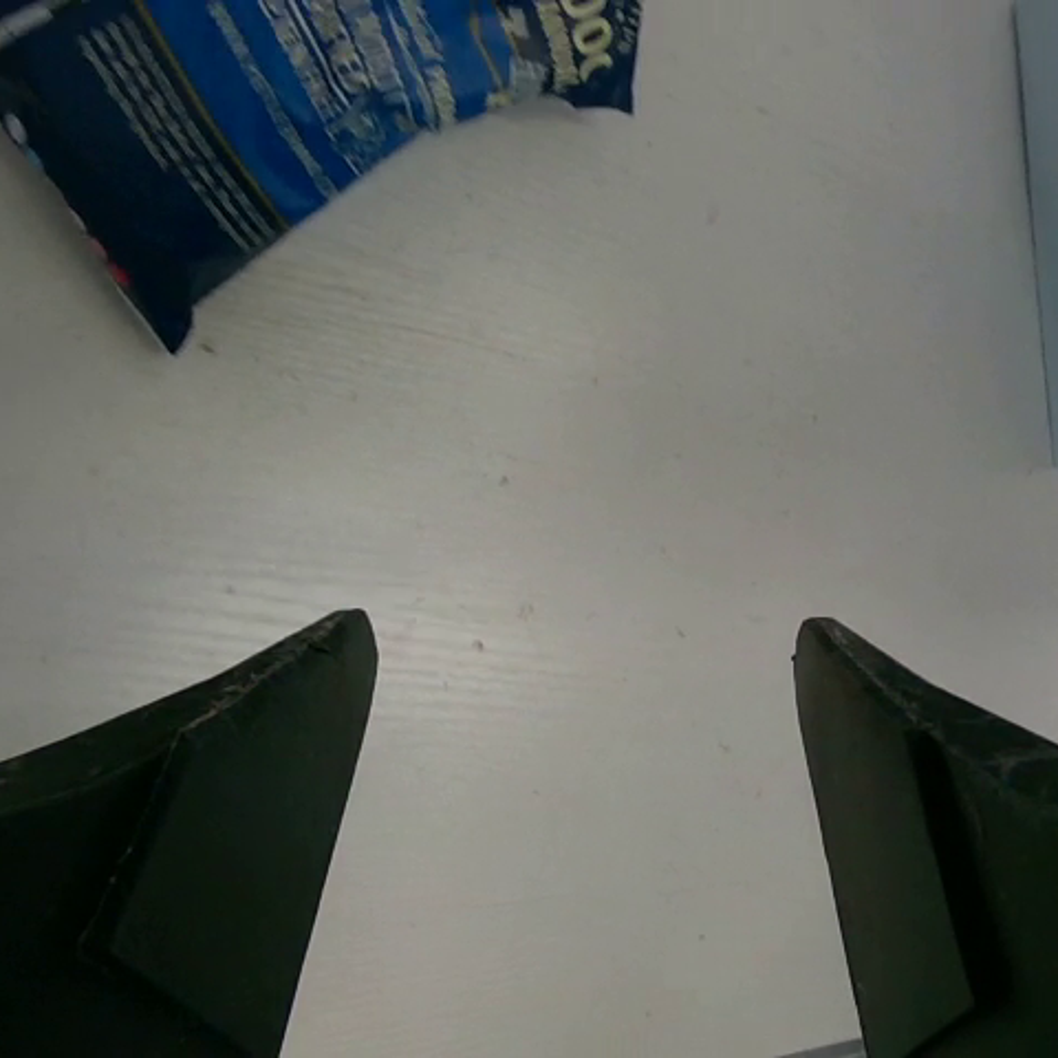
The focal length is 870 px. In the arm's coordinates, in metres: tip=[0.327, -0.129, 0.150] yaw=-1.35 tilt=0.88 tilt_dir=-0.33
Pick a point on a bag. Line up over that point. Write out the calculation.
Bag: pixel (195, 126)
Spot straight below the gripper: (361, 529)
Offset right in the picture: about -0.045 m
Offset up in the picture: about 0.097 m
Picture right, in the arm's axes = (cos(yaw), sin(yaw)) = (cos(-1.35), sin(-1.35)) = (0.219, -0.976)
Picture up, in the arm's axes = (-sin(yaw), cos(yaw)) = (0.976, 0.219)
Move = offset right * picture right + offset up * picture up = -0.045 * (0.219, -0.976) + 0.097 * (0.976, 0.219) = (0.085, 0.065) m
Target = tip + move = (0.327, -0.129) + (0.085, 0.065) = (0.412, -0.064) m
Distance to move = sqrt(0.085^2 + 0.065^2) = 0.107 m
Lined up before moving (within 0.02 m)? 0.107 >= 0.02, so no
